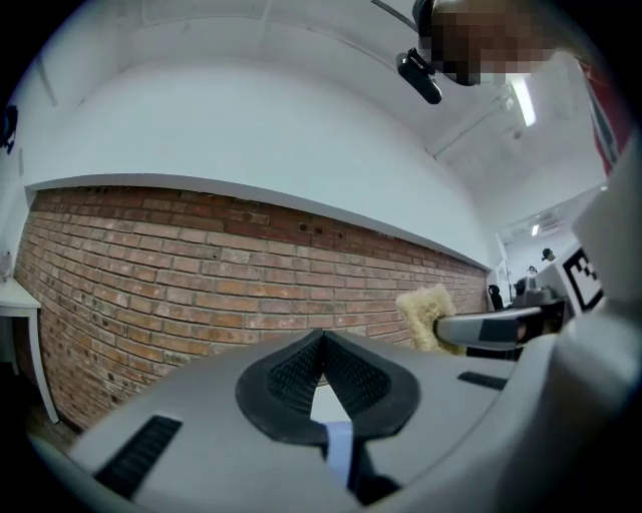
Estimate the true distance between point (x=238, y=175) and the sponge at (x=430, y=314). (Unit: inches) Roughly 25 in
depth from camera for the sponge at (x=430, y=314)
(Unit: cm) Roughly 12 cm
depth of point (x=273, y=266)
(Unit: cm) Roughly 60 cm
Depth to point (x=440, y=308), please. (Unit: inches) Roughly 5 in
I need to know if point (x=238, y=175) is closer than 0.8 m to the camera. Yes
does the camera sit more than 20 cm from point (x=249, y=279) Yes
